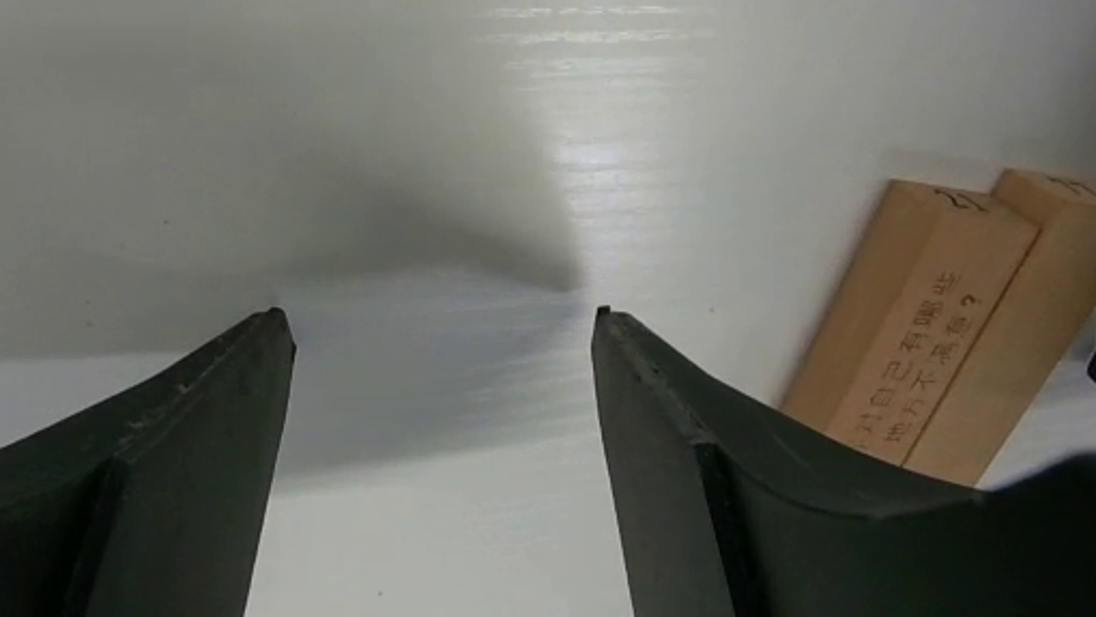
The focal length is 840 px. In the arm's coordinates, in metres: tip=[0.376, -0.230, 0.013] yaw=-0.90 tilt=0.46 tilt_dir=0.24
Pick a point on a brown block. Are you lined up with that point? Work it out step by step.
Brown block: pixel (1092, 228)
Spot straight below the gripper: (427, 308)
Offset right in the picture: about 0.128 m
Offset up in the picture: about 0.010 m
Picture right, in the arm's axes = (cos(yaw), sin(yaw)) = (cos(-0.90), sin(-0.90)) = (0.622, -0.783)
Picture up, in the arm's axes = (-sin(yaw), cos(yaw)) = (0.783, 0.622)
Move = offset right * picture right + offset up * picture up = 0.128 * (0.622, -0.783) + 0.010 * (0.783, 0.622) = (0.087, -0.094) m
Goal = tip + move = (0.376, -0.230) + (0.087, -0.094) = (0.463, -0.324) m
Length of the move = sqrt(0.087^2 + (-0.094)^2) = 0.128 m
Lined up (within 0.02 m)? 0.128 >= 0.02, so no
